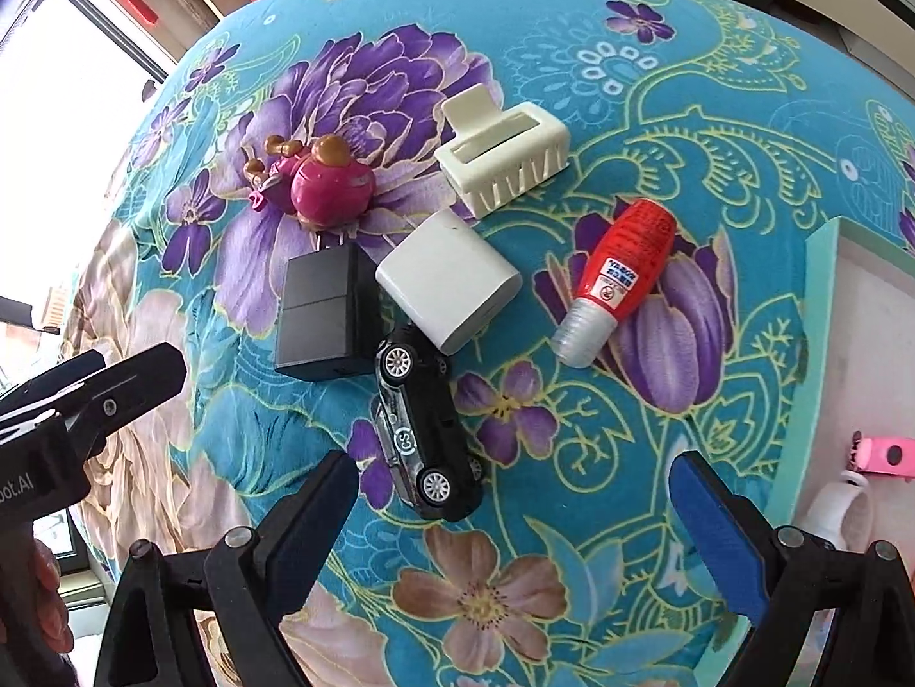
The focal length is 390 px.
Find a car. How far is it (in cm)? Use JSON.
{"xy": [436, 475], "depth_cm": 12.2}
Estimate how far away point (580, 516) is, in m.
0.15
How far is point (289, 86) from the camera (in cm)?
19.3
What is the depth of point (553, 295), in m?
0.16
